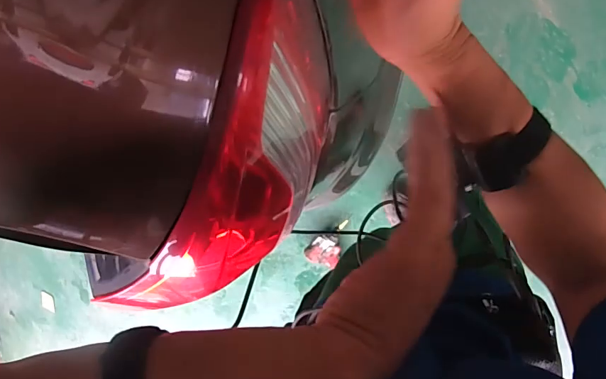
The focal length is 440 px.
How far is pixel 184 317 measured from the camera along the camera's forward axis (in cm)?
160.1

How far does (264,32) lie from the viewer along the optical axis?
275 millimetres

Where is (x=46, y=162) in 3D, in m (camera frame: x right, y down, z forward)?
(-0.132, -0.015, 0.196)

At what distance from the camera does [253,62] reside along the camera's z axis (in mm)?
273

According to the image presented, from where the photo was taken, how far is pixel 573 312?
270mm

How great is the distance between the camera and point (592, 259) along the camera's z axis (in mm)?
258

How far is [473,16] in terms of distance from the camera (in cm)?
115.0

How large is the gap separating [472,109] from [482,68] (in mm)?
28

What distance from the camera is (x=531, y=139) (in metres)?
0.260

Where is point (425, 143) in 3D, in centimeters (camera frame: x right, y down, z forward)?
(6.5, -2.5, 22.5)

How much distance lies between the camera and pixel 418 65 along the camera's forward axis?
0.265m

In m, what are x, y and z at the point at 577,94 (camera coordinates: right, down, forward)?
(0.817, -0.295, 1.098)

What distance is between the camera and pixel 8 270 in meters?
1.986
